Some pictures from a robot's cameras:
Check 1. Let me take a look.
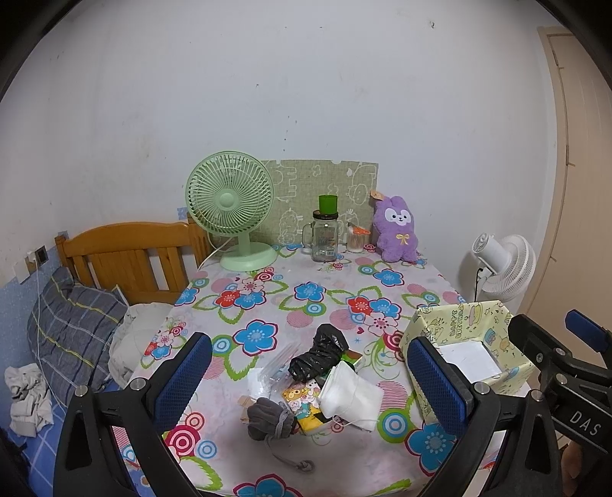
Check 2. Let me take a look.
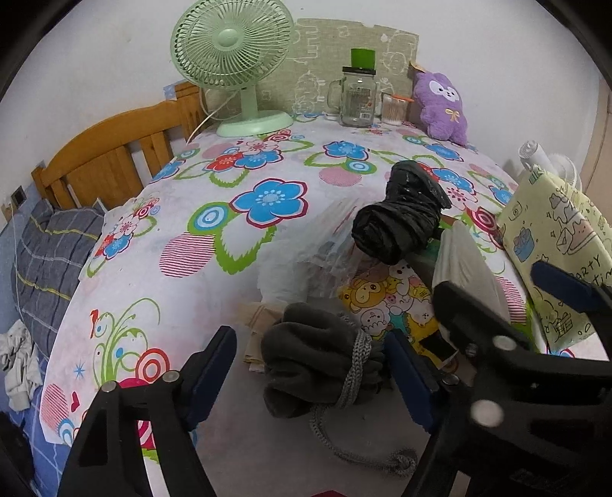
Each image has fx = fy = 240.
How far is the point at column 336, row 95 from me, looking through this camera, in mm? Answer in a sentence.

The depth is 488 mm.

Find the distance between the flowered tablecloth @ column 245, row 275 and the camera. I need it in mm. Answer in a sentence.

It's 175 mm away.

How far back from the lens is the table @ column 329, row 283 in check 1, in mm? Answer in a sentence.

I'd say 578 mm.

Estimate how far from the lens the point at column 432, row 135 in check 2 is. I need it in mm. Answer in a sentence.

The depth is 432 mm.

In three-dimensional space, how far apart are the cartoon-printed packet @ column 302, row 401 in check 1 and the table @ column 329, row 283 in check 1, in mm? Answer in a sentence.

The distance is about 341 mm.

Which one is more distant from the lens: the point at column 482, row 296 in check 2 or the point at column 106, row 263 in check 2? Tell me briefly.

the point at column 106, row 263 in check 2

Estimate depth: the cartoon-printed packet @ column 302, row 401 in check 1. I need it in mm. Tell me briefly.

Roughly 270 mm from the viewpoint.

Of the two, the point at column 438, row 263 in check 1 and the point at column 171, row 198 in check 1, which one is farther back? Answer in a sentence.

The point at column 438, row 263 in check 1 is deeper.

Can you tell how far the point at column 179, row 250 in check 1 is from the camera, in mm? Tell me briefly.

772 mm, roughly.

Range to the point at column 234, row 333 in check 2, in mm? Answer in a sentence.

The camera is 105 mm from the point at column 234, row 333 in check 2.

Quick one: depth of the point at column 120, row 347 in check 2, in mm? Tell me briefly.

Maybe 129 mm.

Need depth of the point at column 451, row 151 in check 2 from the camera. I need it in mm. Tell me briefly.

Estimated at 388 mm.

